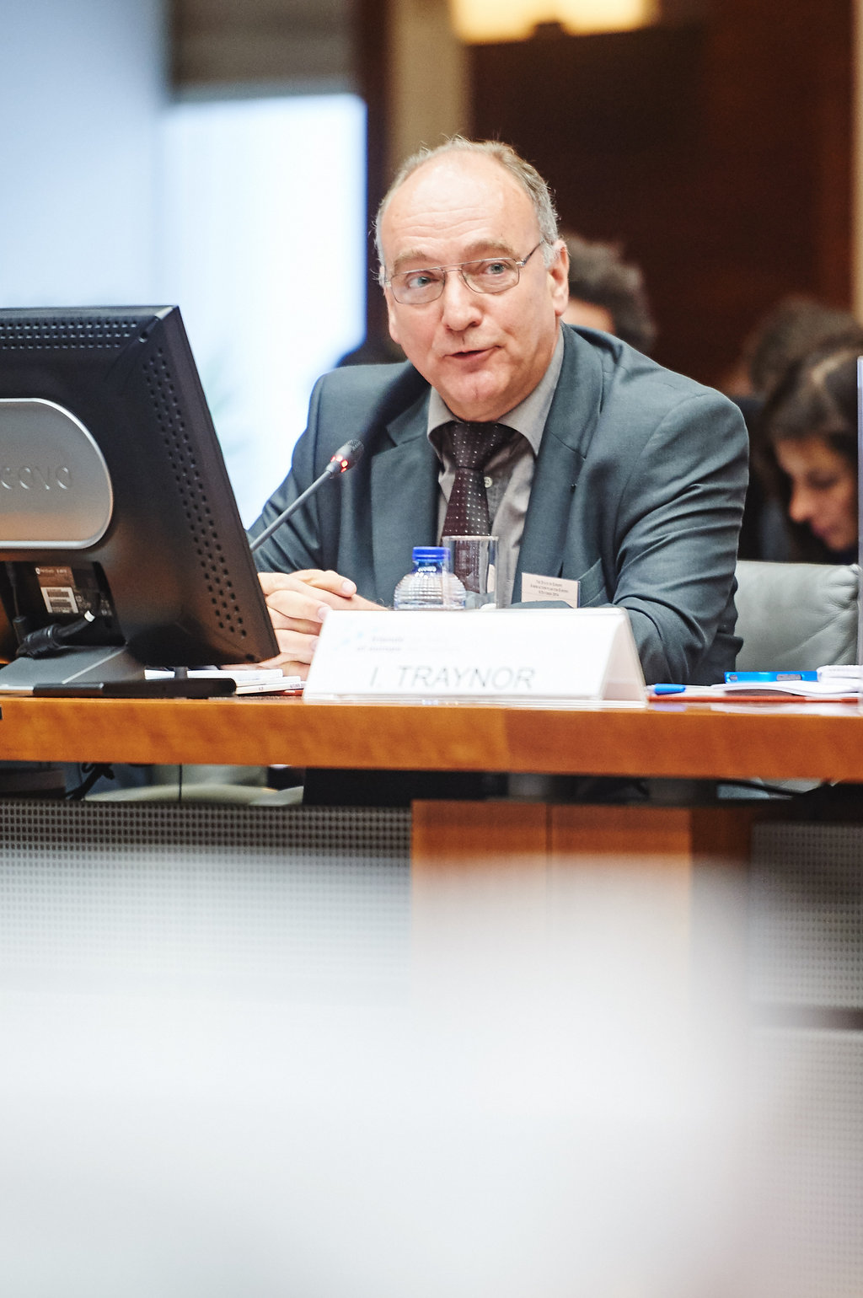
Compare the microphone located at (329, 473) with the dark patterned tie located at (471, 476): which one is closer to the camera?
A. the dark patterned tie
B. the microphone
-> B.
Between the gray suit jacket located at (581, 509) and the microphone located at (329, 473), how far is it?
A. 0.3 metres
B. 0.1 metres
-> A.
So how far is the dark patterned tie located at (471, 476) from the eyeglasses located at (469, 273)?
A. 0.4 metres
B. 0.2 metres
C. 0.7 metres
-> B.
